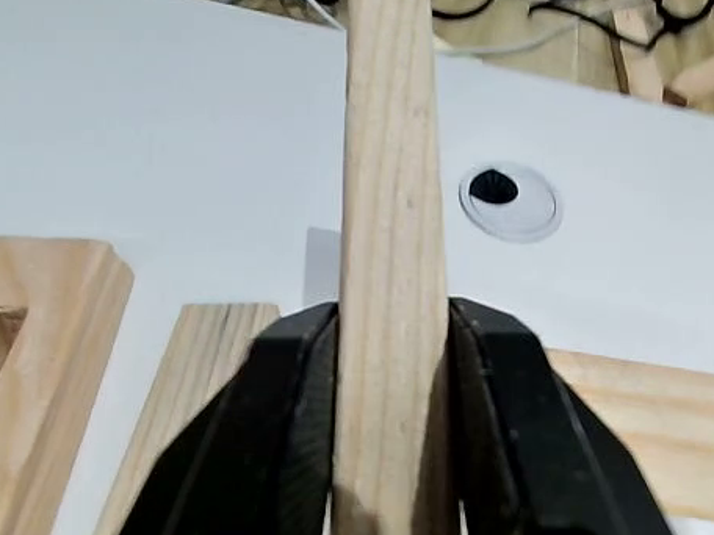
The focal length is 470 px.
Which is nearer to the camera, would you say: the point at (144, 279) or the wooden bar at (392, 114)? The wooden bar at (392, 114)
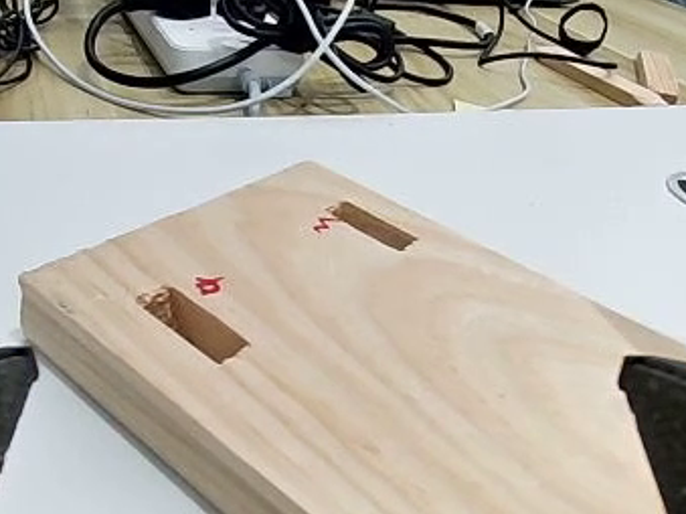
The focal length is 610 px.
Which is nearer to the camera, would you say: the board at (415, 397) or the point at (583, 63)? The board at (415, 397)
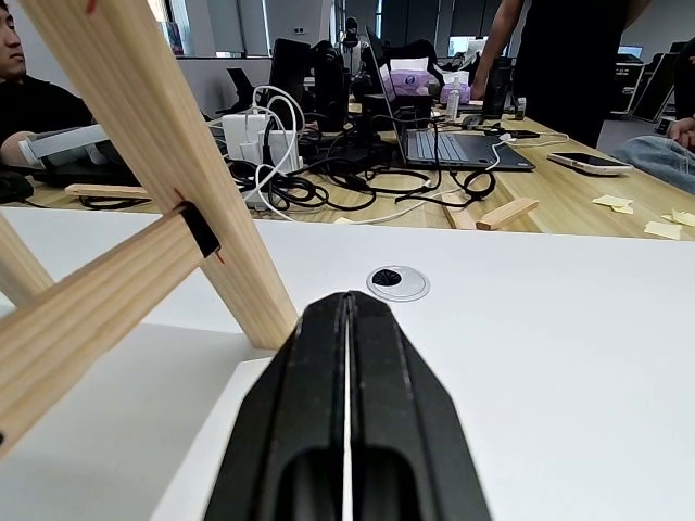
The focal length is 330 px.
Which is nearer to the camera, would you say: the point at (583, 331) or the stool leg at (164, 164)? The stool leg at (164, 164)
